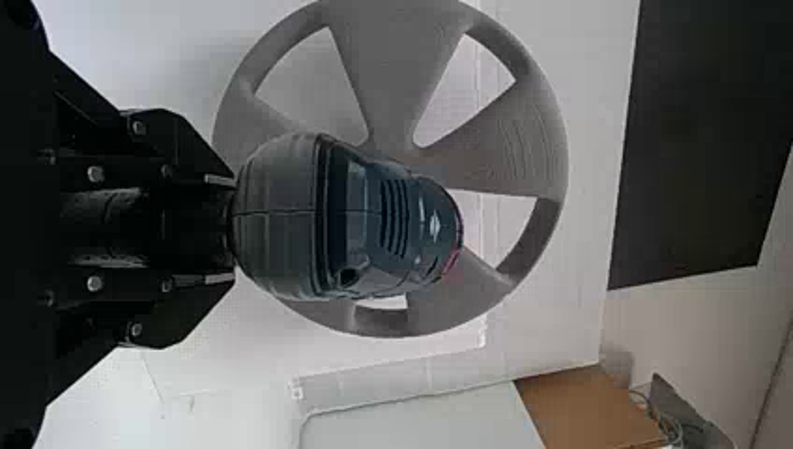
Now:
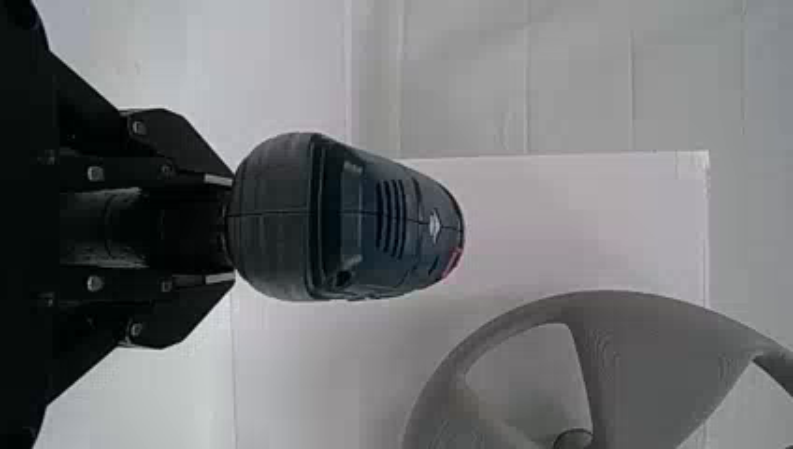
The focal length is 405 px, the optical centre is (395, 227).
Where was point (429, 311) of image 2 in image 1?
[233, 53]
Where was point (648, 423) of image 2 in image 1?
[395, 97]
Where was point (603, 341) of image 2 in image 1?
[353, 28]
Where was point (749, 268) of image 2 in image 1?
[588, 53]
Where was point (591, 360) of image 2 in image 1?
[346, 47]
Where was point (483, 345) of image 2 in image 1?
[263, 56]
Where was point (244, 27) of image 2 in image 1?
out of view
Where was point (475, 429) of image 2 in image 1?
[262, 125]
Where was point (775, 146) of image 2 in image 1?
out of view
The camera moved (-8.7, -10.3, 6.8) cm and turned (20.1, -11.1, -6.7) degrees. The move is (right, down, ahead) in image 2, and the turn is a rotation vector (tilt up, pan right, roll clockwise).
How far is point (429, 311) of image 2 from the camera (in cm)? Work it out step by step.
Same point in image 1: (233, 53)
Lens distortion: small
Corrected for the turn = (233, 53) rotated by (-20.1, 11.1, 6.7) degrees = (339, 198)
Shift in y = 198 − 311 = -113 px
Pixels from centre = 198 − 227 = -29 px
Depth = (focal length × move down − pixels from centre × move ahead) / shift = (405 × (-10.3) − (-29) × 6.8) / (-113) = (-4171.5 − (-197.2)) / (-113) = -3974.3 / (-113) = 35.2 cm
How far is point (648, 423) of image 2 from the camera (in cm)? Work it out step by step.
Same point in image 1: (395, 97)
Lens distortion: small
Corrected for the turn = (395, 97) rotated by (-20.1, 11.1, 6.7) degrees = (480, 248)
Shift in y = 248 − 423 = -175 px
Pixels from centre = 248 − 227 = 21 px
Depth = (focal length × move down − pixels from centre × move ahead) / shift = (405 × (-10.3) − 21 × 6.8) / (-175) = (-4171.5 − 142.8) / (-175) = -4314.3 / (-175) = 24.7 cm
